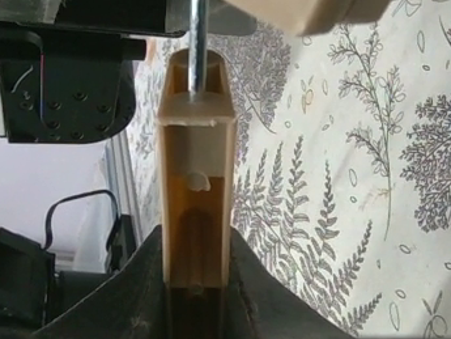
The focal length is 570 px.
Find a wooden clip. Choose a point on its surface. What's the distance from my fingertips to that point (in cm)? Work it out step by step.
Where the fingertips would meet: at (196, 235), depth ≈ 14.9 cm
Wooden clip: at (196, 119), depth ≈ 8.5 cm
Ahead = object depth − fingertip depth = 8.5 − 14.9 = -6.4 cm
Right of the fingertips ≈ 0.0 cm
Down from the fingertips ≈ -2.5 cm
Distance = √(ahead² + right² + down²) = √((-6.4)² + 0.0² + (-2.5)²) = 6.9 cm
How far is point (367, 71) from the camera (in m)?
0.237
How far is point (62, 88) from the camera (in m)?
0.261
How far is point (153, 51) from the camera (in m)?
0.581
